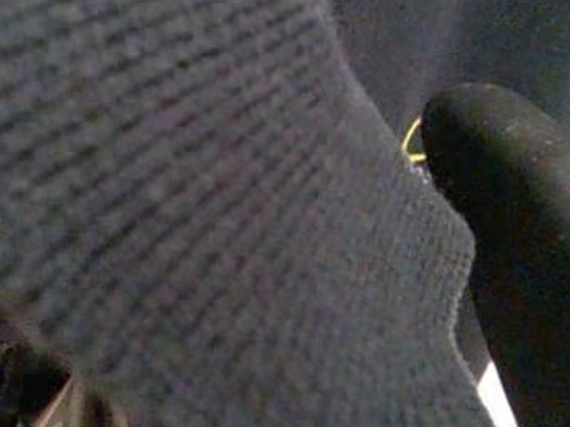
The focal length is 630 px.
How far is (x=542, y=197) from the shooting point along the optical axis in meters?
0.07

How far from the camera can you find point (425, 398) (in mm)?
62

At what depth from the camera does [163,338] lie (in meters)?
0.06

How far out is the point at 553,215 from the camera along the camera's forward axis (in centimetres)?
6.8

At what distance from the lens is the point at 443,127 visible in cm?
8.8

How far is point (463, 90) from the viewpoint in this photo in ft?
0.29

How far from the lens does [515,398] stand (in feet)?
0.24

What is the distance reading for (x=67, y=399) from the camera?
0.06 m

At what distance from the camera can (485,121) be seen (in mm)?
81
